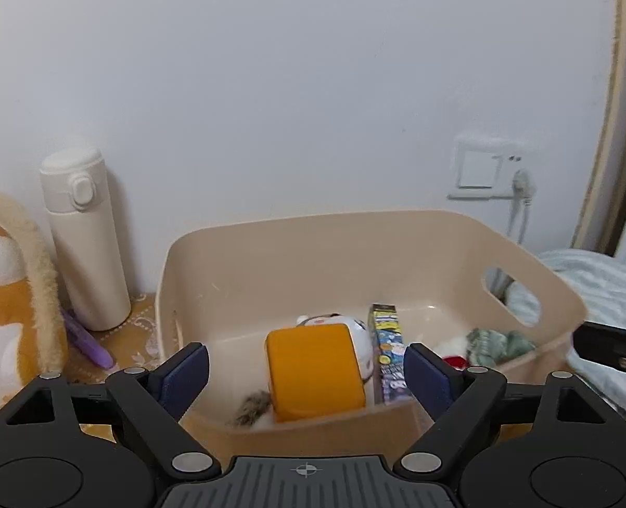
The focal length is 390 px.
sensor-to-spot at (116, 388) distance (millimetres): 85
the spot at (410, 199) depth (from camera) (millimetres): 491
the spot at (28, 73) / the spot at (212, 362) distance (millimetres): 332
